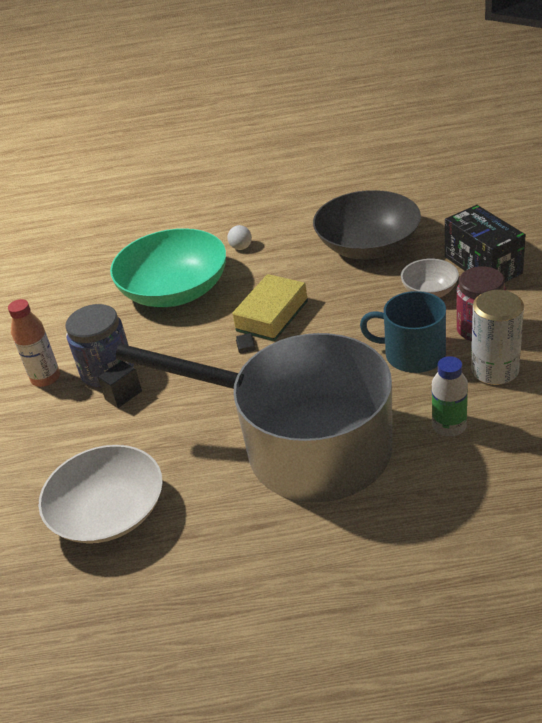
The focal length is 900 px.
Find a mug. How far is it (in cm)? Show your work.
Position in the image: (411, 342)
Opposite edges: (362, 331), (445, 331)
Span in the image = 445 − 362 = 83 px
Real span ≈ 12.4 cm
Depth = focal length × real span / span in the image = 900 × 12.4 / 83 = 134.5 cm
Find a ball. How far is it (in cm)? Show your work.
Position in the image: (239, 237)
Opposite edges: (231, 229), (248, 246)
Span in the image = √((248 − 231)² + (246 − 229)²) = 24 px
Real span ≈ 4.2 cm
Depth = focal length × real span / span in the image = 900 × 4.2 / 24 = 157.5 cm
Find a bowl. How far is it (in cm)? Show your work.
Position in the image: (367, 223)
Opposite edges: (312, 224), (418, 224)
Span in the image = 418 − 312 = 106 px
Real span ≈ 17.8 cm
Depth = focal length × real span / span in the image = 900 × 17.8 / 106 = 151.1 cm
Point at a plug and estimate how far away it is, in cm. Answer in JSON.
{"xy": [245, 343], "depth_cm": 137.7}
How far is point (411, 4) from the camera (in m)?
2.38
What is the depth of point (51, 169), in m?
1.92
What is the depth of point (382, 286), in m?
1.46
